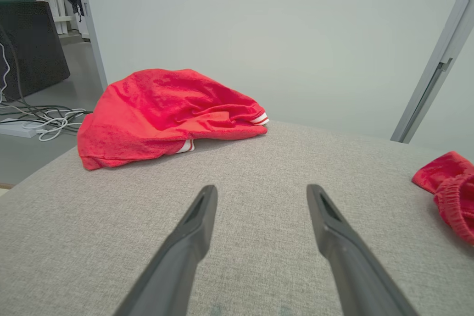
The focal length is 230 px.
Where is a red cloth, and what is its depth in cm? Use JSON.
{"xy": [164, 108], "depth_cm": 32.2}
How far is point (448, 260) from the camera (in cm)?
20.5
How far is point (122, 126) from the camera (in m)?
0.259
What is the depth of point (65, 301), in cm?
15.3
